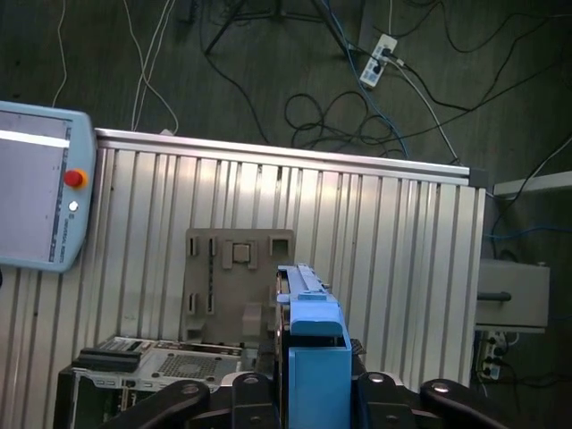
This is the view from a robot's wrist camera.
<question>Please identify which of the disk located at (317, 344) and the slatted table located at (402, 233) is nearest the camera. Use a full sentence.</question>
<answer>In the depth comparison of the disk located at (317, 344) and the slatted table located at (402, 233), the closer one is the disk.</answer>
<question>Please identify which of the spot at pixel (475, 82) and the spot at pixel (63, 129) is nearest the camera. Use a full sentence.</question>
<answer>In the depth comparison of the spot at pixel (475, 82) and the spot at pixel (63, 129), the closer one is the spot at pixel (63, 129).</answer>
<question>Please identify which of the spot at pixel (63, 397) and the spot at pixel (464, 210) is nearest the camera. Use a full sentence.</question>
<answer>In the depth comparison of the spot at pixel (63, 397) and the spot at pixel (464, 210), the closer one is the spot at pixel (63, 397).</answer>
<question>Please identify which of the spot at pixel (81, 29) and the spot at pixel (337, 378) is nearest the camera. Use a full sentence.</question>
<answer>In the depth comparison of the spot at pixel (81, 29) and the spot at pixel (337, 378), the closer one is the spot at pixel (337, 378).</answer>
<question>Range to the spot at pixel (497, 26), in centimetres? Use a full sentence.</question>
<answer>The camera is separated from the spot at pixel (497, 26) by 158.9 cm.</answer>
